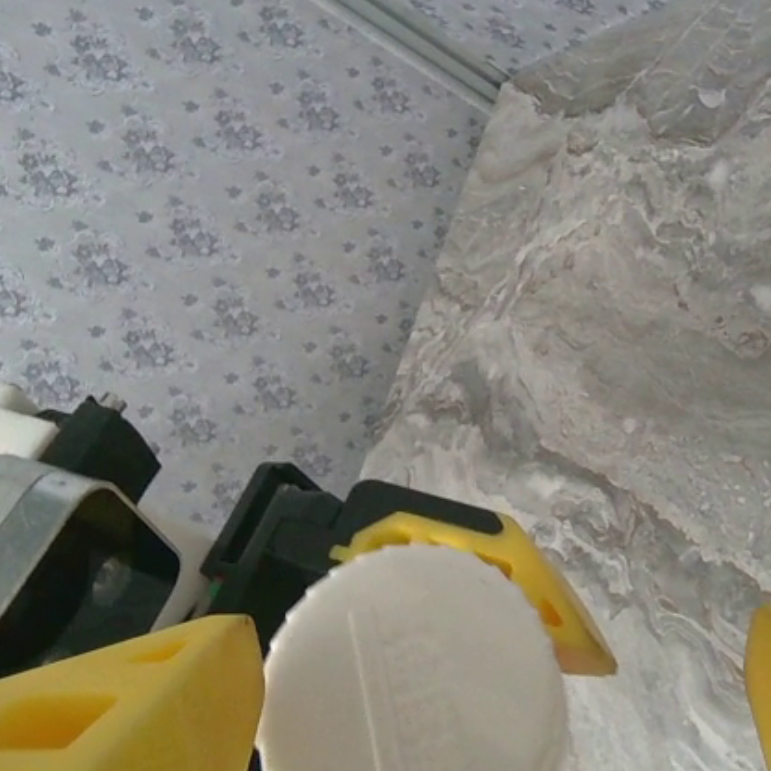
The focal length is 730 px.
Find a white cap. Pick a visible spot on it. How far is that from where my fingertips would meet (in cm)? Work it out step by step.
Where the fingertips would meet: at (503, 645), depth: about 9.3 cm
White cap: at (416, 703), depth: about 9.5 cm
Forward = object depth - fingertip depth = 9.5 - 9.3 = 0.2 cm
Right of the fingertips: about -1.2 cm
Down from the fingertips: about 0.9 cm
Straight-line distance = sqrt(forward^2 + right^2 + down^2) = sqrt(0.2^2 + (-1.2)^2 + 0.9^2) = 1.5 cm
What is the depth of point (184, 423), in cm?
71.1
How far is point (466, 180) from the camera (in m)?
0.783
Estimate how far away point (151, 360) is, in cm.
69.0
